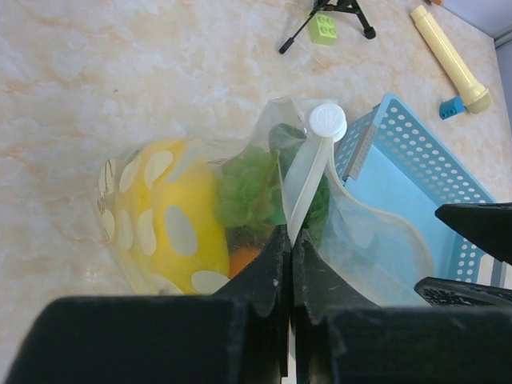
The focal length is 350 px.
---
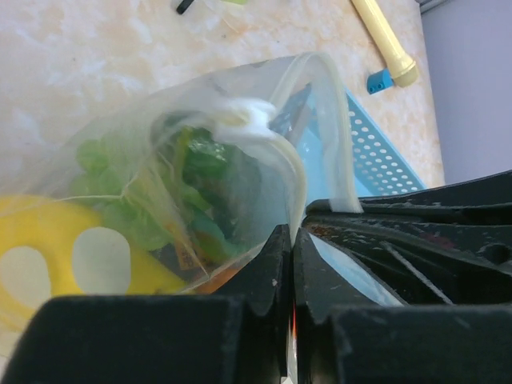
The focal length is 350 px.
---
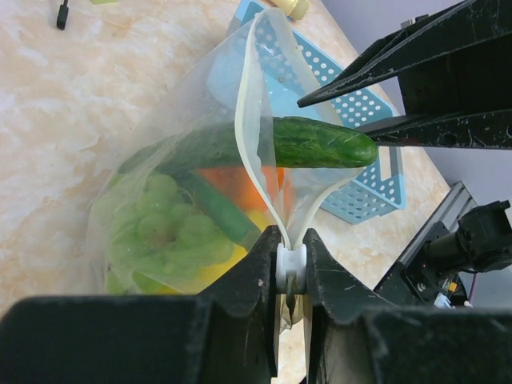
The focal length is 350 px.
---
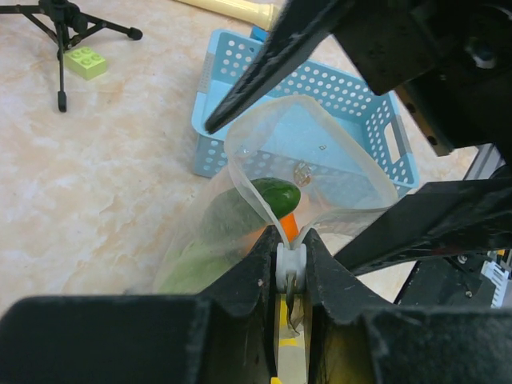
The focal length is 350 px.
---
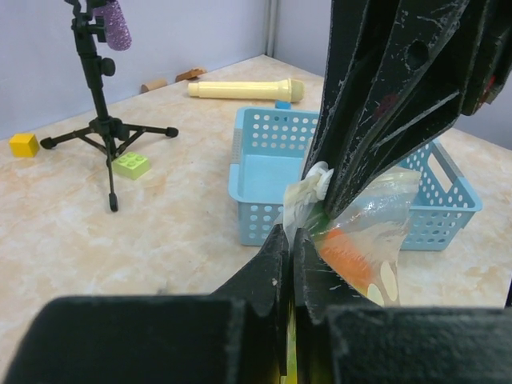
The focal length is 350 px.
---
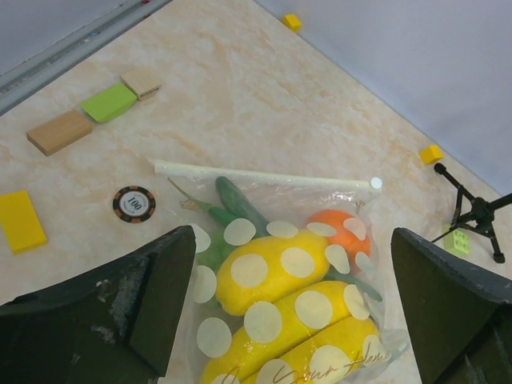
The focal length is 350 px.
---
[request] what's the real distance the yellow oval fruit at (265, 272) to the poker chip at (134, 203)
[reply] 165 mm
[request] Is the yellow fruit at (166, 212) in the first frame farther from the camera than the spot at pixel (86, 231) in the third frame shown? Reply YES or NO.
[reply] NO
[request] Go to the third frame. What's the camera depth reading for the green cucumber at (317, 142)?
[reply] 166 mm
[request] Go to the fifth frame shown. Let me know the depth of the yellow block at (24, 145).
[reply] 528 mm
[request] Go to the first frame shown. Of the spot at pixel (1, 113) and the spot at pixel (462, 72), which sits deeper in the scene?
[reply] The spot at pixel (462, 72)
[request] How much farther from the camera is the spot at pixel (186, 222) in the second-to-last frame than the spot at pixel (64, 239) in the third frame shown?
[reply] 155 mm
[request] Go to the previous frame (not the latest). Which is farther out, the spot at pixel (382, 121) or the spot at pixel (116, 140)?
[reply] The spot at pixel (116, 140)
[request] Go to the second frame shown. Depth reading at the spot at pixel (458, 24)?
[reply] 751 mm
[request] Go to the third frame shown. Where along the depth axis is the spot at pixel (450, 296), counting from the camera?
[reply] 556 mm
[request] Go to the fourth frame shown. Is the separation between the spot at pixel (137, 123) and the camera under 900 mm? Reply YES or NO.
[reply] YES
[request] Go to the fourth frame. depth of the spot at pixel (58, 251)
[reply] 345 mm
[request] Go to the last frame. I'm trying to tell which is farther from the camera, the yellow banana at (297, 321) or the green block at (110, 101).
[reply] The green block
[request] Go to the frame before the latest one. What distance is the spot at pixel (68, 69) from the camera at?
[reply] 629 mm
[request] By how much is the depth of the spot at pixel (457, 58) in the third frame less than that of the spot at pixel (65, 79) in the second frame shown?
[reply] 115 mm
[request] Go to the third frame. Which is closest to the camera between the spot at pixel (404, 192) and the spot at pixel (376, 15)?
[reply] The spot at pixel (404, 192)
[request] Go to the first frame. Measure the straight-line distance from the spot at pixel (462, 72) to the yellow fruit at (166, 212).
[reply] 642 mm
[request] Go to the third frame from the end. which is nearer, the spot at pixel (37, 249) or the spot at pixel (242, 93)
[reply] The spot at pixel (242, 93)
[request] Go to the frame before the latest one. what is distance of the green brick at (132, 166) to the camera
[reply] 505 mm
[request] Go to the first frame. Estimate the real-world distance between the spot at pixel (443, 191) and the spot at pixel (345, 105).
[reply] 200 mm
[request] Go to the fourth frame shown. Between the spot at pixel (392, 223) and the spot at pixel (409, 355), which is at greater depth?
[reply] The spot at pixel (392, 223)
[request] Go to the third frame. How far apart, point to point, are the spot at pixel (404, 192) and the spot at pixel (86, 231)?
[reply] 380 mm
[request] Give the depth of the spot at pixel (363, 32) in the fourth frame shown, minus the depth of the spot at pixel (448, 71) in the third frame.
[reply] -37 mm
